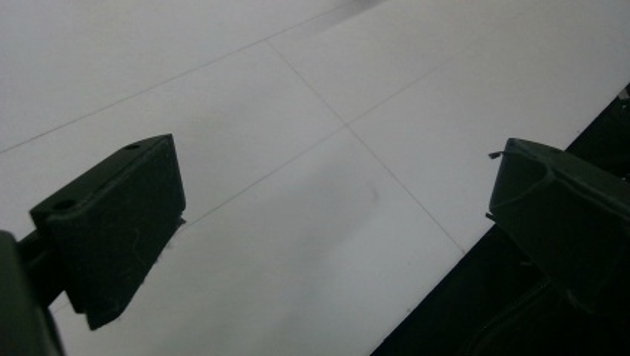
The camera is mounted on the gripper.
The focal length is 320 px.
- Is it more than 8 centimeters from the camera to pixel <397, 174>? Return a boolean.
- true
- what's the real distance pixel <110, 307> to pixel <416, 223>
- 16.3 centimeters
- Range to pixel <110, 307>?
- 6.4 centimeters
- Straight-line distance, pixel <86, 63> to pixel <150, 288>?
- 15.2 centimeters
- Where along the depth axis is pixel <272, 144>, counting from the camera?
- 19.9 centimeters
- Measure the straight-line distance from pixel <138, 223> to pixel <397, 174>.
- 16.1 centimeters
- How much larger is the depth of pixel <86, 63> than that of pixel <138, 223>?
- 13.3 centimeters
